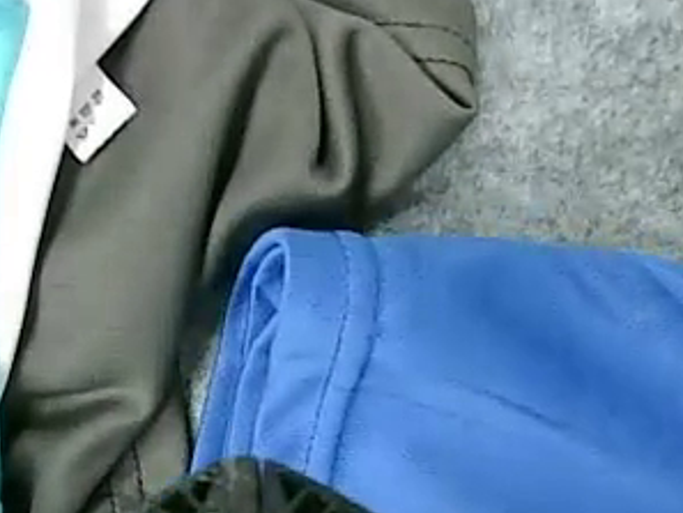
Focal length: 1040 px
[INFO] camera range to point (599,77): 21.3 cm
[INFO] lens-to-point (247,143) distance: 18.9 cm
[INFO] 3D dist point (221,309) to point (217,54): 5.0 cm
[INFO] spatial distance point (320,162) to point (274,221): 1.4 cm
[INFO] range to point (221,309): 20.6 cm
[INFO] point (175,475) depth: 20.8 cm
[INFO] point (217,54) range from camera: 18.6 cm
